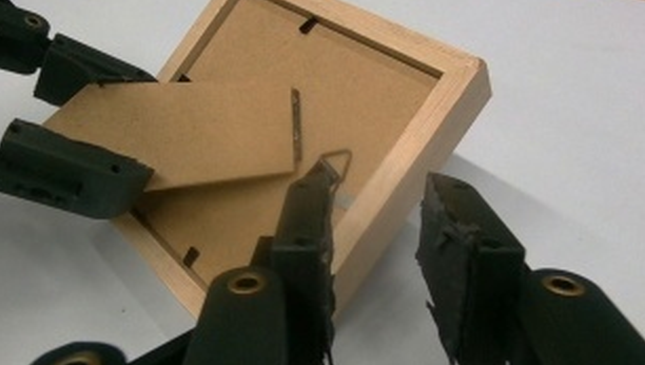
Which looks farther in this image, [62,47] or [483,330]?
[62,47]

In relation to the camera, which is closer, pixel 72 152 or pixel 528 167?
pixel 72 152

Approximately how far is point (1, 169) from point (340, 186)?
0.314ft

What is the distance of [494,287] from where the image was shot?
0.072 meters

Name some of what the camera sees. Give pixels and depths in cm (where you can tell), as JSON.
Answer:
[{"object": "hanger", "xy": [334, 163]}, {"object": "stand", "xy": [182, 133], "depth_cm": 15.7}]

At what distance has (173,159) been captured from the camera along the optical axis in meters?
0.154

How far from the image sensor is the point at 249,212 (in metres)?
0.158

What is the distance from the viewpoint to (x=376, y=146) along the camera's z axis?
5.84 inches

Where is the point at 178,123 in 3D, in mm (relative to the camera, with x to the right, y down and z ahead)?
(-49, -20, 158)

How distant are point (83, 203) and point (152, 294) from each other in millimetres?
61

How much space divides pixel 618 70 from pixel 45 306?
12.29 inches

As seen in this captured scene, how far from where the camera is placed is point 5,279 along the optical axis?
0.197 m

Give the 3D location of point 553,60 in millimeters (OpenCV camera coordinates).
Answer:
(137, -72, 269)

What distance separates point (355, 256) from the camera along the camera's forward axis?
138 millimetres

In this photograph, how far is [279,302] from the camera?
0.214ft

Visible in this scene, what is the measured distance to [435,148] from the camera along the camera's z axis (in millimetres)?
144

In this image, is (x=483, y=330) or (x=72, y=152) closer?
(x=483, y=330)

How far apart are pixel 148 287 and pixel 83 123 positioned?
7.2 cm
